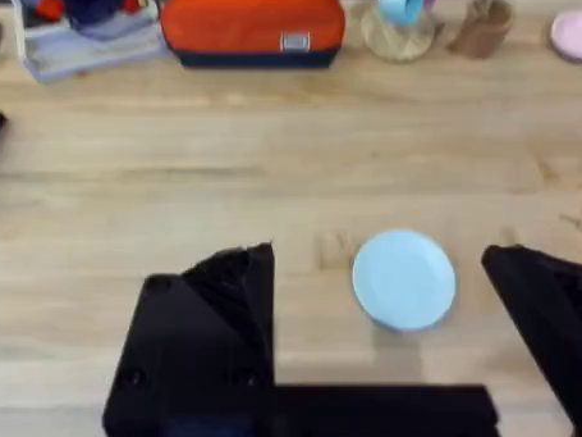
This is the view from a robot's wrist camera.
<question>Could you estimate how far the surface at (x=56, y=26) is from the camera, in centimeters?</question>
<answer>Approximately 60.1 cm.</answer>
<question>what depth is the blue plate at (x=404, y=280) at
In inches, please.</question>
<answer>The blue plate at (x=404, y=280) sits about 20.9 in away.</answer>
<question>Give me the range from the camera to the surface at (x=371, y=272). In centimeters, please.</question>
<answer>Depth: 53.3 cm.</answer>
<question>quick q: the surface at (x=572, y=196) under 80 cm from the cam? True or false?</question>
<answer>true</answer>
